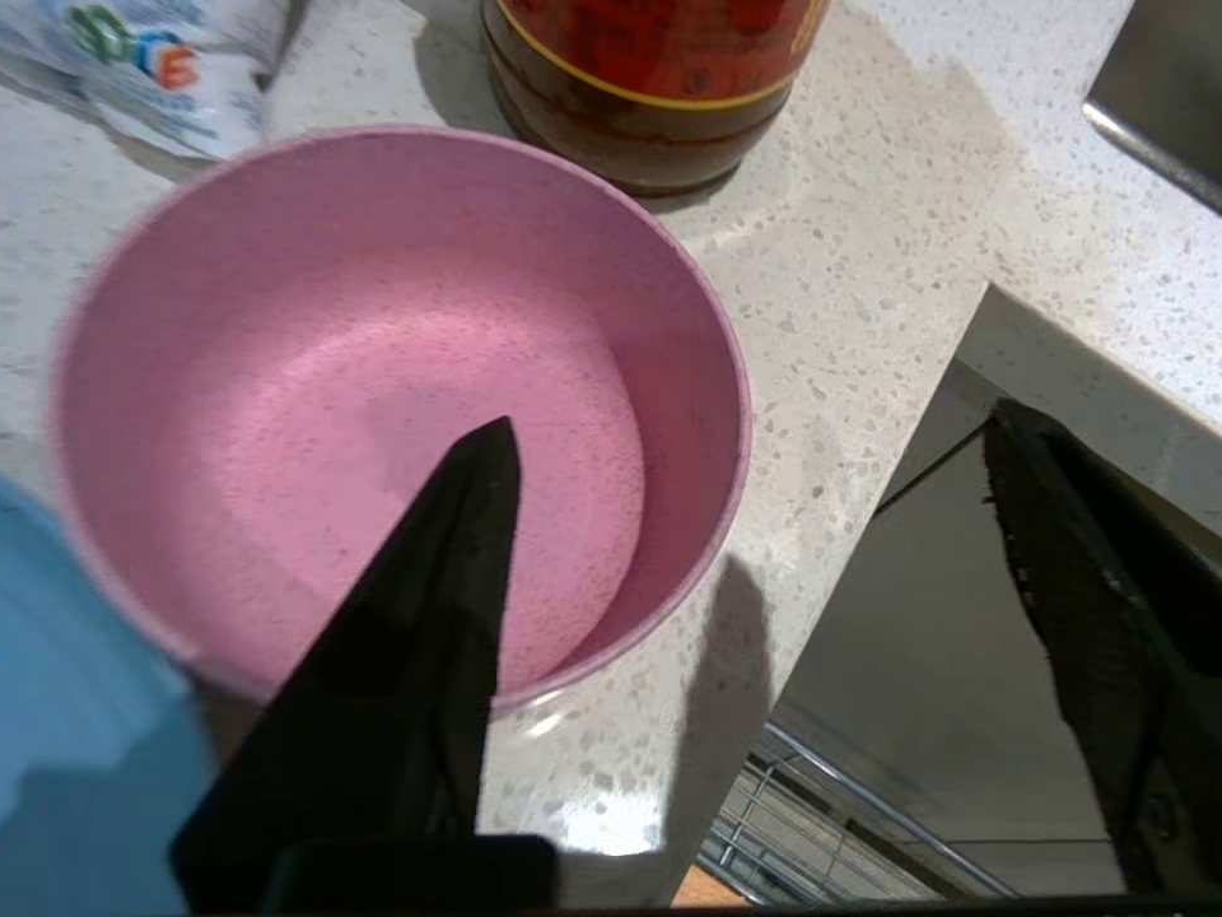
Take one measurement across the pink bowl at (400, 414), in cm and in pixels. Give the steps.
True size ≈ 12.4 cm
Endpoints: (53, 403), (748, 425)
Apparent size = √((748 - 53)² + (425 - 403)²) = 695 px
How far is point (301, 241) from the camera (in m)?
0.180
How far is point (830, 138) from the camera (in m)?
0.266
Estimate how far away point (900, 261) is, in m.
0.252
